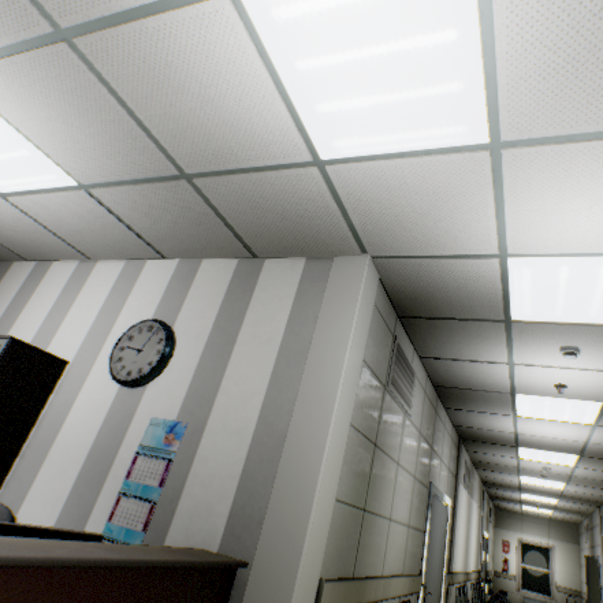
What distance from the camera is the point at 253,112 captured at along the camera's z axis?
236 cm

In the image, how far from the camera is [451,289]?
3.42 metres

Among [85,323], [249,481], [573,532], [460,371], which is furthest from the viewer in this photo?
[573,532]

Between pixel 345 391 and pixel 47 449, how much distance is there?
2.44 m

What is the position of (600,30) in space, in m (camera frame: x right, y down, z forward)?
(1.14, -1.03, 1.49)

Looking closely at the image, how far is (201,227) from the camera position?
3600mm

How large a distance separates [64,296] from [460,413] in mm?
5393

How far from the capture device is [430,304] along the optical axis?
3.74 meters

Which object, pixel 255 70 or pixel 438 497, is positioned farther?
pixel 438 497

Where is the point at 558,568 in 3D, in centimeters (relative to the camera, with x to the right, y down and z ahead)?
(948, 977, 1557)

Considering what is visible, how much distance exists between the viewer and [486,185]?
234cm

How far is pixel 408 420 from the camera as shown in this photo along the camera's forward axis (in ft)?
15.0

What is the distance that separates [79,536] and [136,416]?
4.01 feet

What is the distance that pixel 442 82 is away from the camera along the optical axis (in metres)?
1.88

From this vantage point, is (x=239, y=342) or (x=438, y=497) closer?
(x=239, y=342)

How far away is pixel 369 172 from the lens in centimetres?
252

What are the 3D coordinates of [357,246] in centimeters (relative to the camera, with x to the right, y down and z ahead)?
(43, -42, 324)

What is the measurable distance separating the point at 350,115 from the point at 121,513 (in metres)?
2.91

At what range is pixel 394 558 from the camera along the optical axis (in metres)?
4.23

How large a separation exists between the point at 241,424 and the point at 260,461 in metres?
0.30

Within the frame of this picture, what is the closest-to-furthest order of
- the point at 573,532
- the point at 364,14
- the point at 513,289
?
the point at 364,14
the point at 513,289
the point at 573,532

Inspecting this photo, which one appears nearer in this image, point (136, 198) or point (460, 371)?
point (136, 198)

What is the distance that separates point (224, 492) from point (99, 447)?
119 cm
